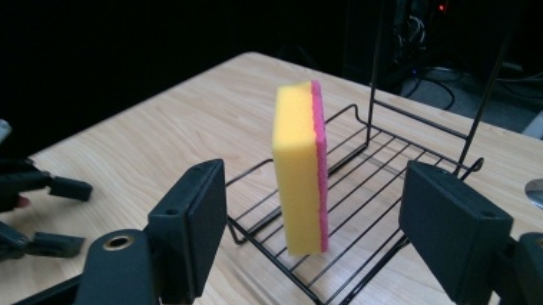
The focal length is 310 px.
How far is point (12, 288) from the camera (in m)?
0.286
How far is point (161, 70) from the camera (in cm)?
93.1
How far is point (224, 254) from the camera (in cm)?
28.9
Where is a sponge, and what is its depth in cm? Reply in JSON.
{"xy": [298, 131], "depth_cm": 16.9}
